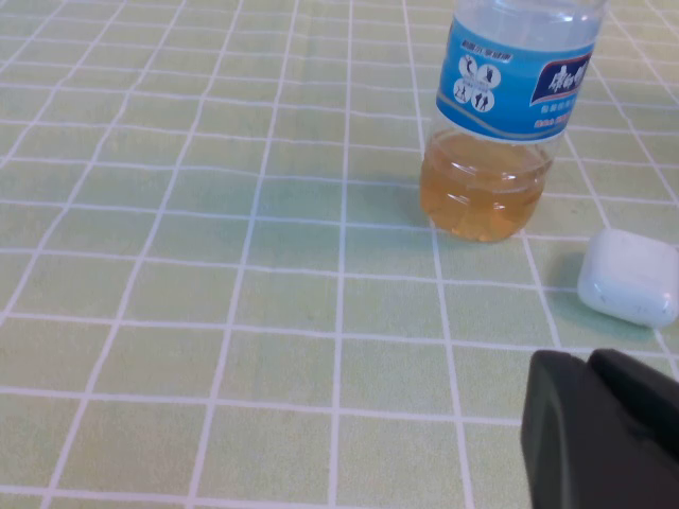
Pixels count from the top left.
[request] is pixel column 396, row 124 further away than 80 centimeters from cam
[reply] nope
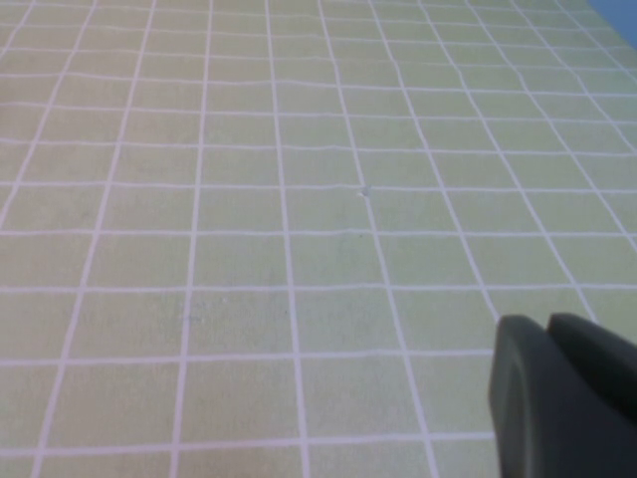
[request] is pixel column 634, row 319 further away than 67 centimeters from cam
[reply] nope
